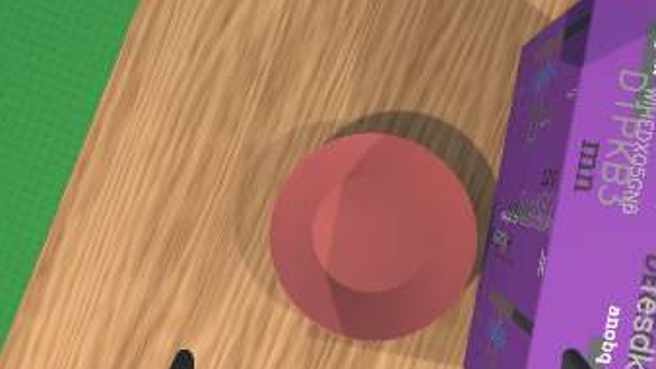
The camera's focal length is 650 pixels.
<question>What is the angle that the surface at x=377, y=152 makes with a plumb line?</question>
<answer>44 degrees</answer>
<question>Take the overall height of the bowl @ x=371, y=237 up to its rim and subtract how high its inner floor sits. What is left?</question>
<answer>1.1 in</answer>
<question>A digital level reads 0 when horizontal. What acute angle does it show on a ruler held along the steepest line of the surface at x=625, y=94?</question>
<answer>0 degrees</answer>
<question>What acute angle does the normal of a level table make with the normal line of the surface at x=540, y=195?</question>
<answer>90 degrees</answer>
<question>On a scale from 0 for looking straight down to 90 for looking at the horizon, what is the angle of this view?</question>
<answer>3 degrees</answer>
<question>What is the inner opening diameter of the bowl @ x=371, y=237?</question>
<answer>5.6 in</answer>
